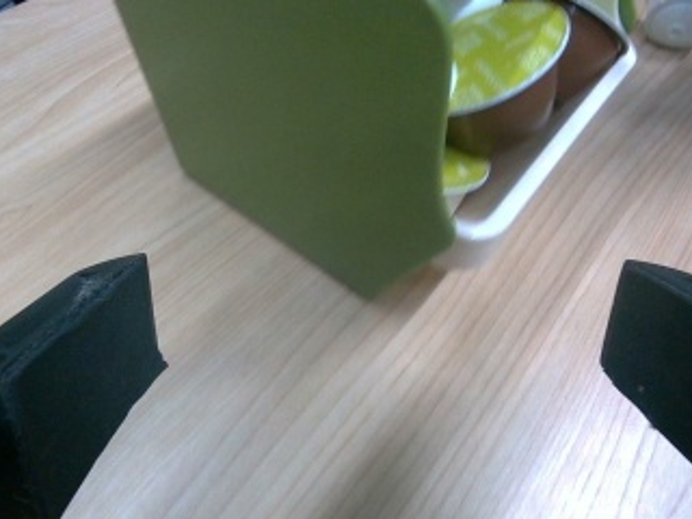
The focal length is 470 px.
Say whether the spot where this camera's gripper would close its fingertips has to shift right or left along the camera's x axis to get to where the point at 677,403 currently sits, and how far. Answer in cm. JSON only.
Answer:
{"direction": "right", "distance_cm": 4.4}

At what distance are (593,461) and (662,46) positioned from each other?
0.273 meters

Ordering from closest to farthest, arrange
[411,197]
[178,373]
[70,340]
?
[70,340]
[411,197]
[178,373]

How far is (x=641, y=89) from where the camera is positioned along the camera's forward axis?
0.275 meters

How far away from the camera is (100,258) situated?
0.210m

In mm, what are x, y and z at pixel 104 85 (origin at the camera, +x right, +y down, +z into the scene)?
(-148, -107, 283)

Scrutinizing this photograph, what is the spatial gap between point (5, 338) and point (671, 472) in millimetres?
194

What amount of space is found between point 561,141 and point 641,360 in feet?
0.330

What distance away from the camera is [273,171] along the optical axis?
0.572 feet

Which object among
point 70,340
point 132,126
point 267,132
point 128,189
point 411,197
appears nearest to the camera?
point 70,340

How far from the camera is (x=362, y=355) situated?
0.602 ft

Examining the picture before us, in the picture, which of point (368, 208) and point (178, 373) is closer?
point (368, 208)

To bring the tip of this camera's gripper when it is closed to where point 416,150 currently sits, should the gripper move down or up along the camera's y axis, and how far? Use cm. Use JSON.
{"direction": "up", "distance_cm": 3.5}

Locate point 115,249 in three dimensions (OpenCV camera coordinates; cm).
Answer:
(-10.6, -0.4, 21.3)

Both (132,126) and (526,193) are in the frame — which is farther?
(132,126)

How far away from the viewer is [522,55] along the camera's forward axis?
0.144 metres

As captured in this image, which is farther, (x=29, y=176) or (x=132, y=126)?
(x=132, y=126)

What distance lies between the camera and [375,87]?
0.113 m

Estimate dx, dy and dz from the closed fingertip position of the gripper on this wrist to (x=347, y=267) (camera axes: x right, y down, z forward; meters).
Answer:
(-0.007, -0.005, 0.073)

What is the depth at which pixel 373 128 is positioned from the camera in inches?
4.85

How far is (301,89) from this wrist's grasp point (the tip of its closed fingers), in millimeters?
61

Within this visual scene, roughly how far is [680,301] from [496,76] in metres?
0.096

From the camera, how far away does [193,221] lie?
0.222 metres

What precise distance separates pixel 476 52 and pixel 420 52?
6.5 centimetres

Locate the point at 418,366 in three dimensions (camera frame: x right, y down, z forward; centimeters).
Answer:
(2.8, 4.1, 18.1)

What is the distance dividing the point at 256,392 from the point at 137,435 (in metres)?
0.045

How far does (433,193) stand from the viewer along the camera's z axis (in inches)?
4.90
